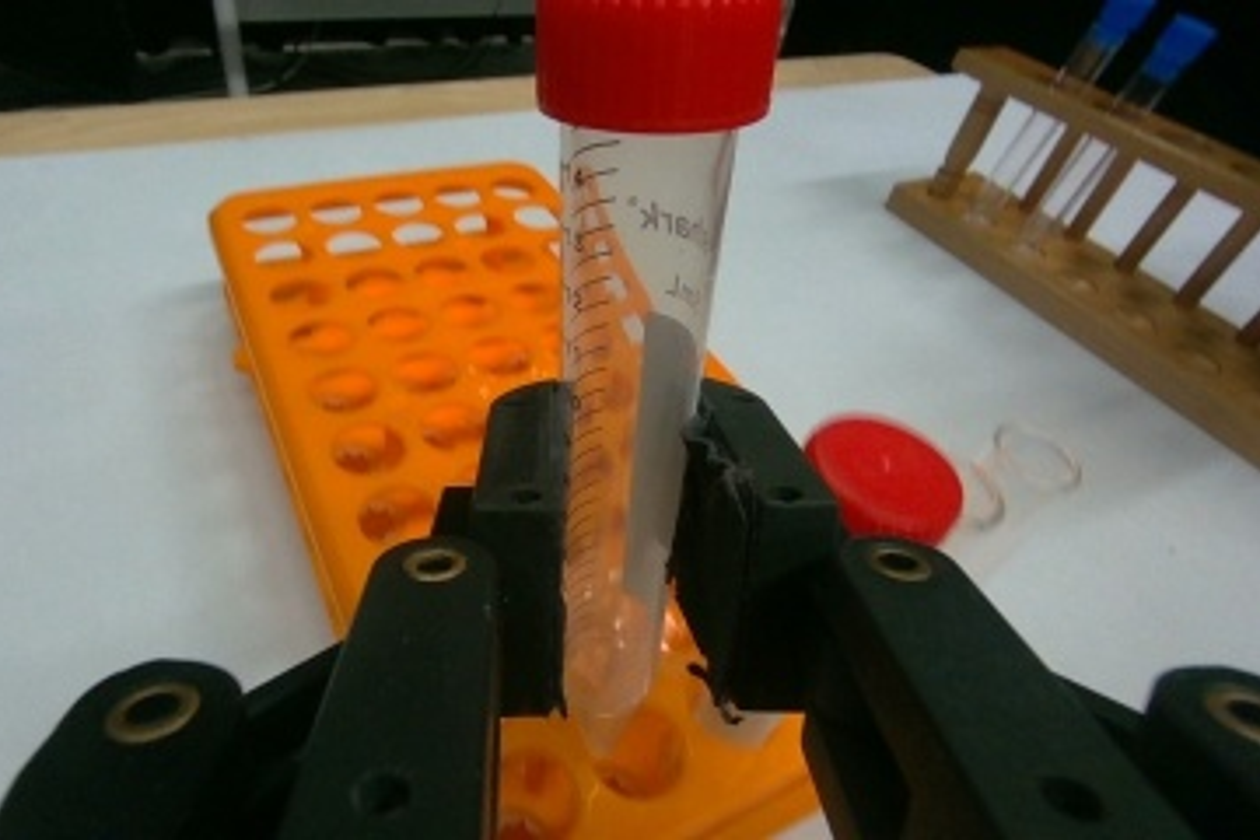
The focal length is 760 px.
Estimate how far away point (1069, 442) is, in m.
0.297
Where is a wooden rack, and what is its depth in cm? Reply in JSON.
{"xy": [1202, 358], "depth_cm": 32.6}
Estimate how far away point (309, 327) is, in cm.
21.7
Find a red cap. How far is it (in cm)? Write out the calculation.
Position in the image: (656, 64)
Edges: (537, 66), (771, 66)
Apparent size = 771 - 537 = 234 px
Physical size: about 2.0 cm
Distance from the camera = focal length * physical size / apparent size = 760 * 2.0 / 234 = 6.5 cm
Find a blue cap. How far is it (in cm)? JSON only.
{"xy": [1170, 43], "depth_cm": 30.7}
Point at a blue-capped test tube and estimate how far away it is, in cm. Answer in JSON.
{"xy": [1097, 43], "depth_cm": 32.4}
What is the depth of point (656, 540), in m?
0.091
